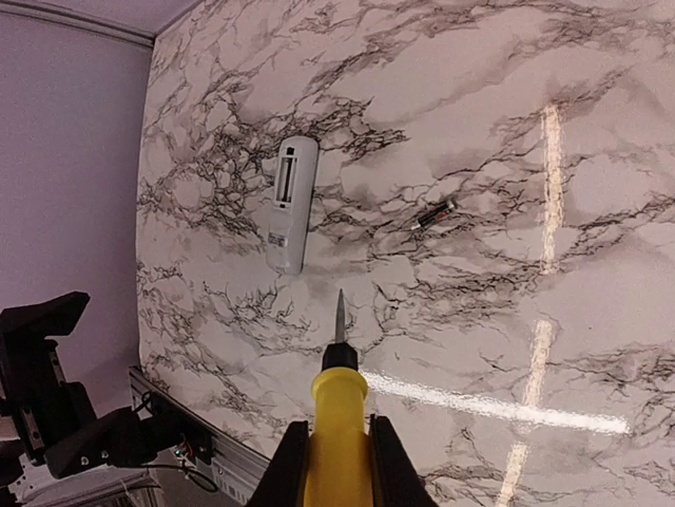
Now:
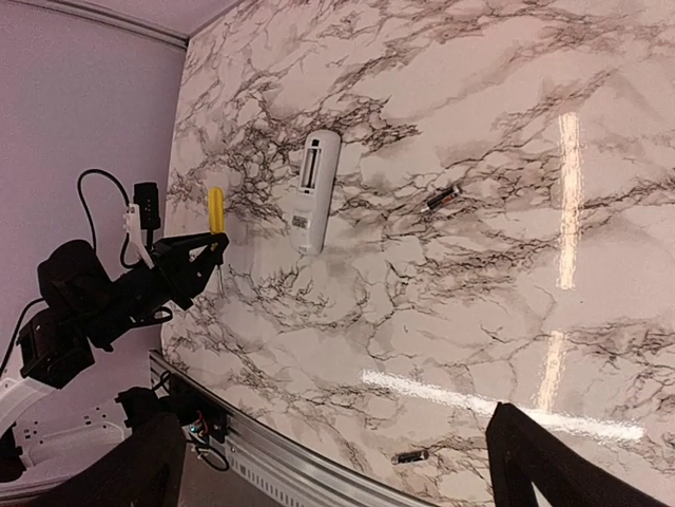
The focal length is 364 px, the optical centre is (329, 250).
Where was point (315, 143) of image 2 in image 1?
[290, 151]
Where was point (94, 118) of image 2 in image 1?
[58, 127]
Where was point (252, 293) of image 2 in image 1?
[229, 313]
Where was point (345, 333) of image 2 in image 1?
hidden
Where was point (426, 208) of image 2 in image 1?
[417, 225]
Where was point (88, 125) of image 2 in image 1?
[51, 134]
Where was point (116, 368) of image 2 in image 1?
[97, 385]
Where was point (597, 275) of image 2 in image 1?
[607, 298]
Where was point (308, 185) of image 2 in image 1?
[284, 198]
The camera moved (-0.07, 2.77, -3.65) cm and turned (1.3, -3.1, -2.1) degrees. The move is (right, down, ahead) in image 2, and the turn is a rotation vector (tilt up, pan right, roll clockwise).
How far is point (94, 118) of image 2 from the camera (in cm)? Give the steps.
Match in image 1: (58, 127)
Lens distortion: too large to triangulate
Depth by eye ≈ 61.1 cm
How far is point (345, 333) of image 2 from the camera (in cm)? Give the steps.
Match in image 1: hidden, so can't triangulate
Depth by eye ≈ 39.2 cm
